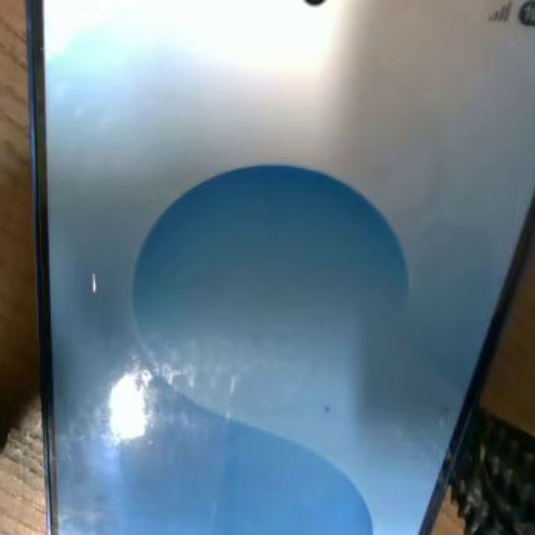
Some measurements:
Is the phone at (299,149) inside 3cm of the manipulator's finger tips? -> no
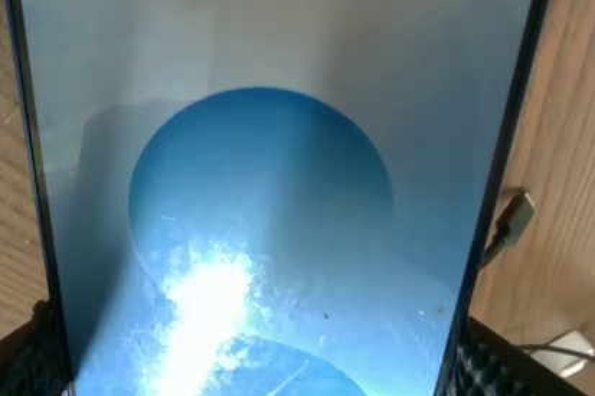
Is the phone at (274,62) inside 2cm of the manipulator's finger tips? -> no
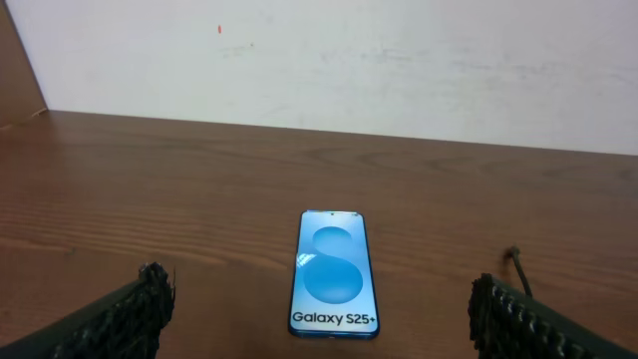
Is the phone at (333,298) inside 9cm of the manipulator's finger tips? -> no
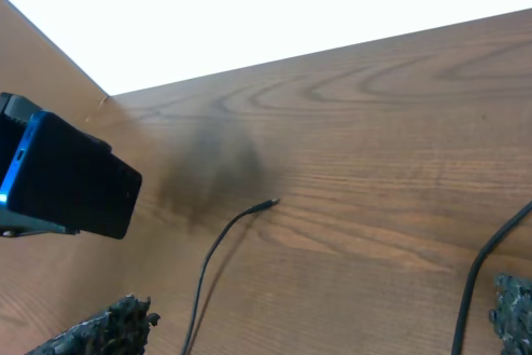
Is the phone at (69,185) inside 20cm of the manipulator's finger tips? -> no
